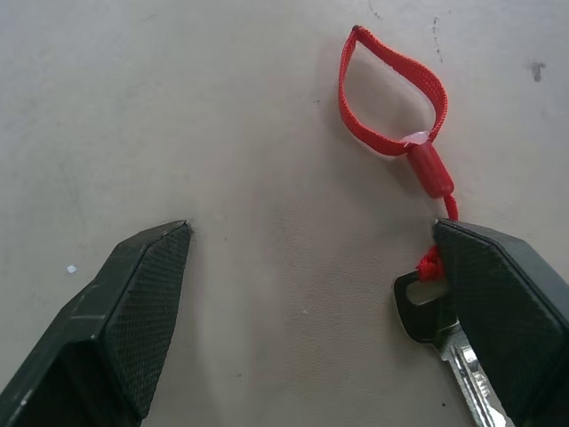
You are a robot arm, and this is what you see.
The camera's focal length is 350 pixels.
(1) Give the depth of the silver key seen at (444, 342) relative to the camera.
a. 9cm
b. 16cm
Solution: a. 9cm
(2) What's the camera depth reading for the point at (449, 222)?
a. 9cm
b. 20cm
c. 4cm
Solution: a. 9cm
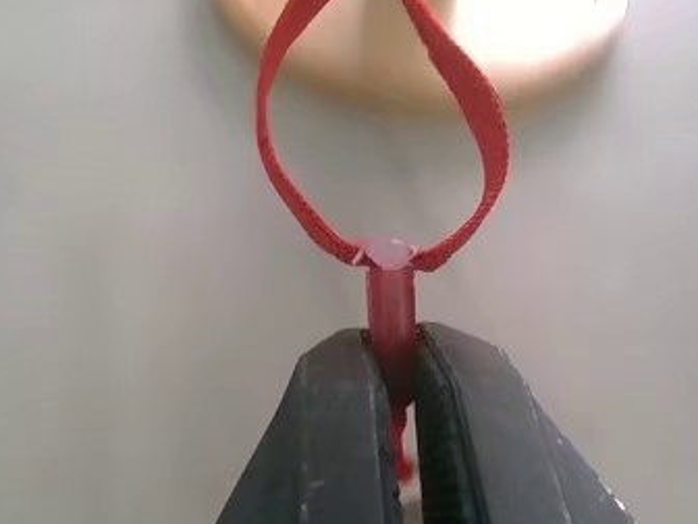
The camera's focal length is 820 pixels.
(3) Give the depth of the point at (485, 500) relative to the camera.
a. 3cm
b. 4cm
c. 7cm
Solution: c. 7cm
(4) What's the camera depth reading for the point at (499, 504)?
a. 46cm
b. 6cm
c. 12cm
d. 24cm
Solution: b. 6cm
